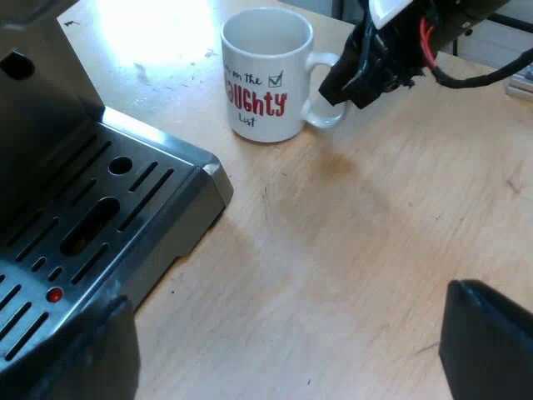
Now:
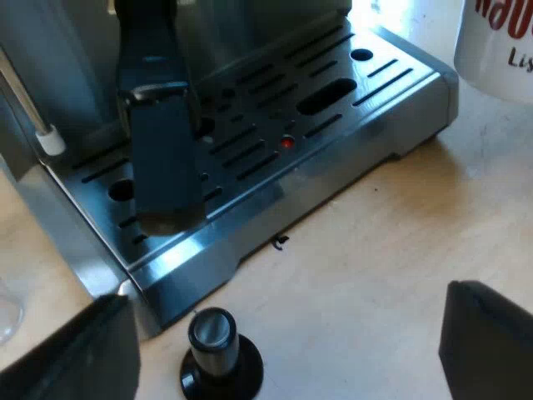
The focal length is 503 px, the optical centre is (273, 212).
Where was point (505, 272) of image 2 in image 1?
[301, 342]
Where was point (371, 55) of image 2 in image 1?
[130, 163]
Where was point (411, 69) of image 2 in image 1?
[172, 170]
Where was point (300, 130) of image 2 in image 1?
[66, 276]
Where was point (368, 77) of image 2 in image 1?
[130, 191]
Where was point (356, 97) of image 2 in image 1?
[121, 218]
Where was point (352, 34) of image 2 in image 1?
[108, 142]
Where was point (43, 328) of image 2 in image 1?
out of view
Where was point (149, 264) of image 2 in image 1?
out of view
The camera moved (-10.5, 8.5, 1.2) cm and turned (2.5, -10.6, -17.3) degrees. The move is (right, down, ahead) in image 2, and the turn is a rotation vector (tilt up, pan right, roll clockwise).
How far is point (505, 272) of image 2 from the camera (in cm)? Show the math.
Same point in image 1: (301, 342)
Lens distortion: small
With the camera's turn undone = (301, 342) rotated by (-2.5, 10.6, 17.3) degrees = (351, 385)
Shift in x = 351 - 505 = -154 px
Pixels from centre = 351 - 273 = 78 px
Depth = (focal length * move right - pixels from centre * move ahead) / shift = (503 * (-10.5) - 78 * 1.2) / (-154) = (-5281.5 - 93.6) / (-154) = -5375.1 / (-154) = 34.9 cm
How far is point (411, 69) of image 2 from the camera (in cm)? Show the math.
Same point in image 1: (172, 170)
Lens distortion: small
With the camera's turn undone = (172, 170) rotated by (-2.5, 10.6, 17.3) degrees = (279, 179)
Shift in x = 279 - 411 = -132 px
Pixels from centre = 279 - 273 = 6 px
Depth = (focal length * move right - pixels from centre * move ahead) / shift = (503 * (-10.5) - 6 * 1.2) / (-132) = (-5281.5 - 7.2) / (-132) = -5288.7 / (-132) = 40.1 cm
